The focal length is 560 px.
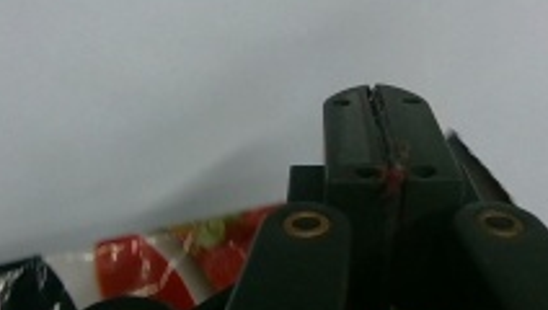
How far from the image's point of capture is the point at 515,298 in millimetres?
59

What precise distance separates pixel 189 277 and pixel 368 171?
0.041 meters

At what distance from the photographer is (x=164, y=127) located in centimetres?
16.4

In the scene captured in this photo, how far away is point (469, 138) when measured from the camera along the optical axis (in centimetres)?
16.4

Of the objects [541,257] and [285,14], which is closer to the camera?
[541,257]

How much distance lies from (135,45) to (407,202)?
12.1cm

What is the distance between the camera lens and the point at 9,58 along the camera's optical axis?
0.565 feet

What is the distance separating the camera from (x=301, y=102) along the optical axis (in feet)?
0.551

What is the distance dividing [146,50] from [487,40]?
10.9cm

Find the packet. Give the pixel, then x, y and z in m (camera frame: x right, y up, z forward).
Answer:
(146,272), at (-0.022, -0.021, 0.104)

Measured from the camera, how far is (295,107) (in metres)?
0.167

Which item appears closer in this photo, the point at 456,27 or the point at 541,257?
the point at 541,257

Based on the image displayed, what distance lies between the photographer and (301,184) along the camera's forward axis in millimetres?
89

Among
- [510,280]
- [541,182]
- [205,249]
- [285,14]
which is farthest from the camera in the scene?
[285,14]

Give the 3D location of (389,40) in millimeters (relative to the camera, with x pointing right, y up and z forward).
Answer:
(37, 37, 177)

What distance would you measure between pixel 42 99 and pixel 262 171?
0.067 meters

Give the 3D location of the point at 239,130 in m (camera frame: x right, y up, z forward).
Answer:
(-0.010, 0.007, 0.164)

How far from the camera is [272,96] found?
0.552ft
